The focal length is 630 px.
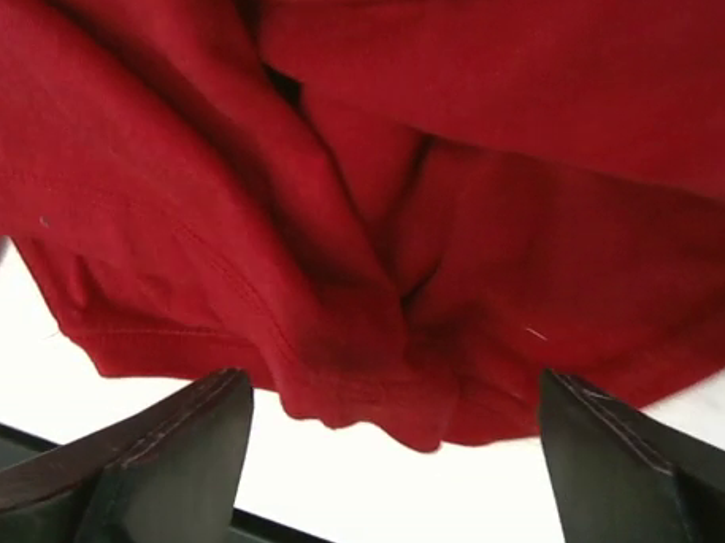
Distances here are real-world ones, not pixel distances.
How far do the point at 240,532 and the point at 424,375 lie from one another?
163 mm

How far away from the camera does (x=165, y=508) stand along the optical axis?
95 mm

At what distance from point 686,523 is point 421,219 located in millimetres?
109

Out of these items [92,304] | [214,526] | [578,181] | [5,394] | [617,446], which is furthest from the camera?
[5,394]

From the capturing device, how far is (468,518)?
0.234 metres

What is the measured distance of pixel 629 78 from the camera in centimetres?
12.5

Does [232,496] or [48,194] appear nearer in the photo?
[232,496]

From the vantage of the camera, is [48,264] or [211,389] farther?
[48,264]

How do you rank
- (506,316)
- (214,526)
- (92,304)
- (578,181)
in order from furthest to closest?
1. (92,304)
2. (506,316)
3. (578,181)
4. (214,526)

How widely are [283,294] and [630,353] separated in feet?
0.313

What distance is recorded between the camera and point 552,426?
133 mm

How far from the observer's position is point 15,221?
0.763ft

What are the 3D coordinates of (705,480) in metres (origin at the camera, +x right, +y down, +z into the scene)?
(0.043, 0.026, 0.075)

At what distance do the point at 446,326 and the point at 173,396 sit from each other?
91mm

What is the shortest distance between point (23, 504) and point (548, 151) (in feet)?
0.383

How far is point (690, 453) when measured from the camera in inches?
3.41

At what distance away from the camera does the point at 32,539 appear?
0.204 ft

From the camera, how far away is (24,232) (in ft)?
0.779

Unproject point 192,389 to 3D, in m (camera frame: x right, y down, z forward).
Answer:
(-0.033, 0.023, 0.125)

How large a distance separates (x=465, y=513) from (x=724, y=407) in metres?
0.103

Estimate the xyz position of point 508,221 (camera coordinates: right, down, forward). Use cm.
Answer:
(3.7, -1.3, 15.8)

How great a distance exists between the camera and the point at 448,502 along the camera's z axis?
23.4 cm

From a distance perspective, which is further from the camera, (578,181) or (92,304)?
(92,304)
